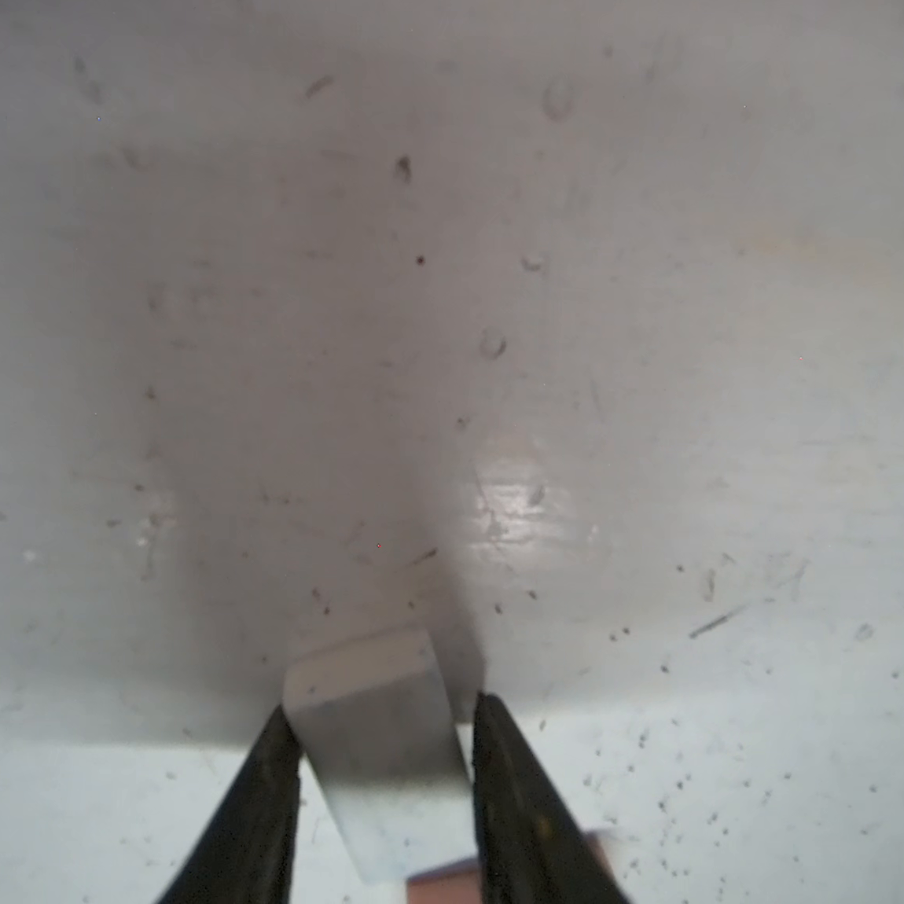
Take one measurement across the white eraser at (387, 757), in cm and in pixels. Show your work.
Actual size: about 2.4 cm
Opposite edges: (318, 781), (456, 735)
Size in the image = sqrt((456 - 318)^2 + (781 - 735)^2) = 145 px
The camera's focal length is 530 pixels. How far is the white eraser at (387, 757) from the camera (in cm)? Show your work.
Distance from the camera = focal length * actual size / size in the image = 530 * 2.4 / 145 = 8.8 cm
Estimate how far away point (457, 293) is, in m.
0.07
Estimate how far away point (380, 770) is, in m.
0.09
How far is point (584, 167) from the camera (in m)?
0.06
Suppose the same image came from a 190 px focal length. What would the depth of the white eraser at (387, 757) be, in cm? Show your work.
Distance from the camera = focal length * actual size / size in the image = 190 * 2.4 / 145 = 3.1 cm
